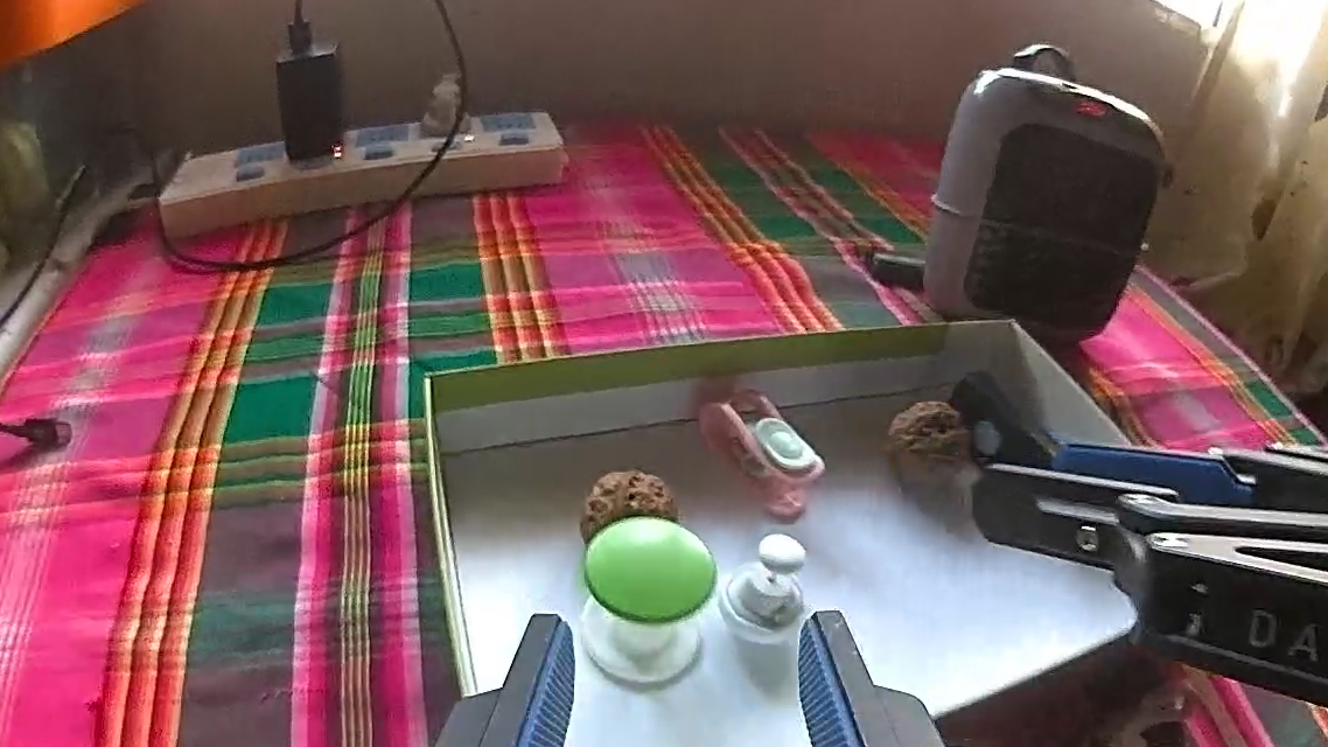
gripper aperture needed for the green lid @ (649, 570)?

33 mm

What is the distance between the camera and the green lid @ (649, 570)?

178 mm

